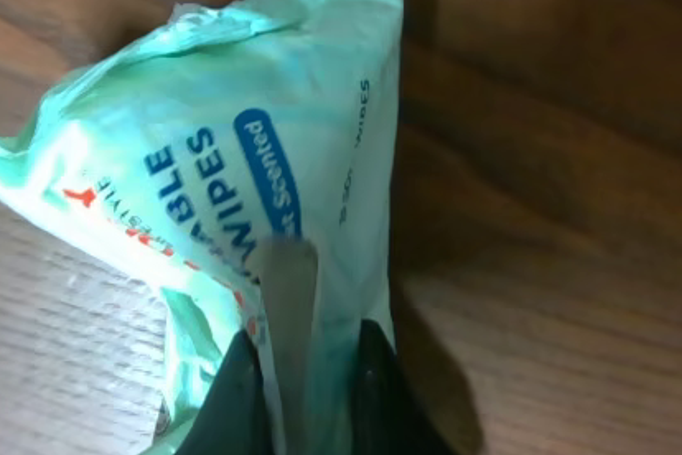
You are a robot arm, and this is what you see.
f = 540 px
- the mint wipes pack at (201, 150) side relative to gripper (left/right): left
